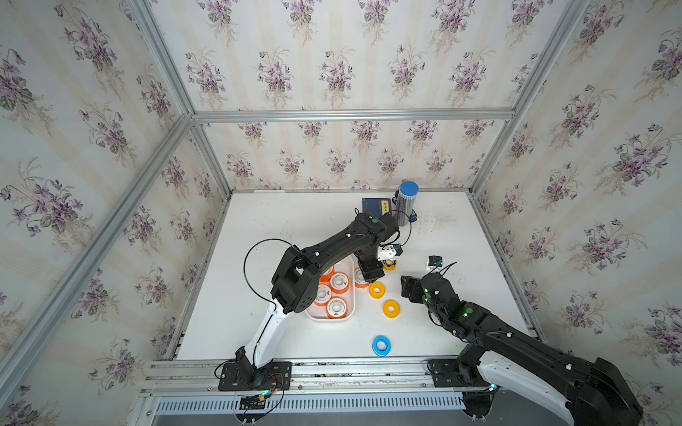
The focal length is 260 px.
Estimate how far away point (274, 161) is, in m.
1.152
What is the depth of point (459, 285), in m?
0.941
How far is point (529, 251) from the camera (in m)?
0.954
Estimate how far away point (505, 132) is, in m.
1.023
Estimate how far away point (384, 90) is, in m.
0.937
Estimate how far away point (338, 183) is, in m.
1.246
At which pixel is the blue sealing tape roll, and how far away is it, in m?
(381, 345), 0.802 m
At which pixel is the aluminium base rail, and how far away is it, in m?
(379, 385), 0.739 m
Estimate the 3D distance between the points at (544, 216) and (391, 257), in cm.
56.3
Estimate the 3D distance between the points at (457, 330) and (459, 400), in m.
0.288
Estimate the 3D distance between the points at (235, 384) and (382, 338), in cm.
44.1
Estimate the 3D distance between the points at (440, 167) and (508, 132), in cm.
28.6
